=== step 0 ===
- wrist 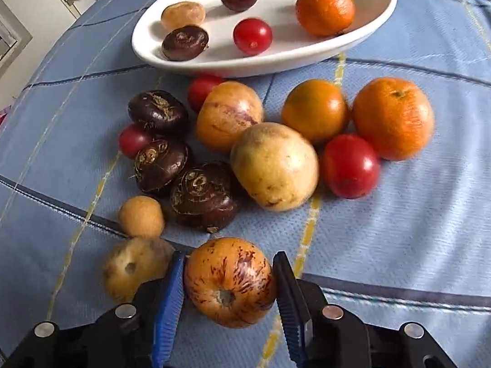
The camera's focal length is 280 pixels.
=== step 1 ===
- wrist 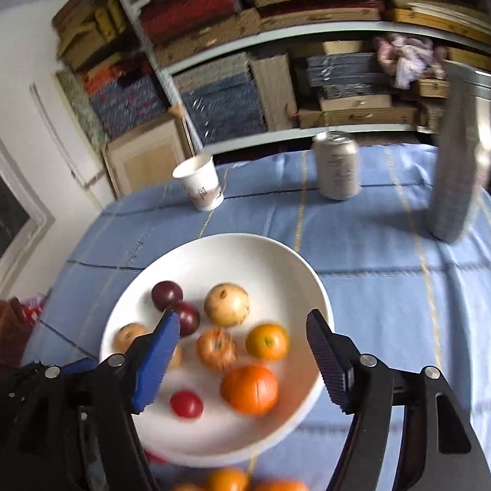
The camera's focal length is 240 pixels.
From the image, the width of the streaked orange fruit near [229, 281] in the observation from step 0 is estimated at 4 cm.
